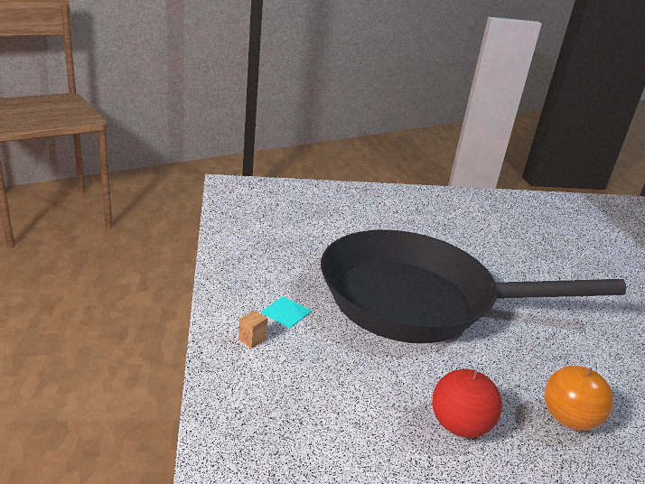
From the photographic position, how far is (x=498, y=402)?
61.1cm

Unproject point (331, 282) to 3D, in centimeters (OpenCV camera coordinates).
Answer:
(1.3, 5.5, 83.1)

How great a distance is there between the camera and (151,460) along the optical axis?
1.534m

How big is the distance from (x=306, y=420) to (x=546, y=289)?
385mm

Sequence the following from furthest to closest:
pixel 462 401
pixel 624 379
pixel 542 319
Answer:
pixel 542 319, pixel 624 379, pixel 462 401

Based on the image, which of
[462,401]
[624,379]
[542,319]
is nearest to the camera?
[462,401]

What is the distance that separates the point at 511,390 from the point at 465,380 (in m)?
0.123

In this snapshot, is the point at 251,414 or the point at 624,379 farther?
the point at 624,379

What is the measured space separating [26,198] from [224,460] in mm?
2457

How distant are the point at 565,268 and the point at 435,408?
1.519 feet

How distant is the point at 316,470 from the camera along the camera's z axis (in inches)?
22.64

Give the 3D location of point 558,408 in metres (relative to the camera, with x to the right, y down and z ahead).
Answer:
(0.250, 0.176, 0.643)

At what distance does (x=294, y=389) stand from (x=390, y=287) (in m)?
0.254

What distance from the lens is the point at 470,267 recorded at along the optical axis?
877 mm

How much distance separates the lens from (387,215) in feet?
3.519

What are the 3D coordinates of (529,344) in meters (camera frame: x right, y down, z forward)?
(0.269, 0.133, 0.789)

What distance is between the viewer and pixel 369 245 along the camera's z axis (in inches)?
36.04

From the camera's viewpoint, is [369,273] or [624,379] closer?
[624,379]

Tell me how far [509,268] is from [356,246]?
25.1 cm

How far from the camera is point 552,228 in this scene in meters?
1.103

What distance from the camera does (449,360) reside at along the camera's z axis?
0.741 meters

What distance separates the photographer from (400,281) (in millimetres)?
880

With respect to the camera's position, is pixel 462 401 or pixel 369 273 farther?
pixel 369 273
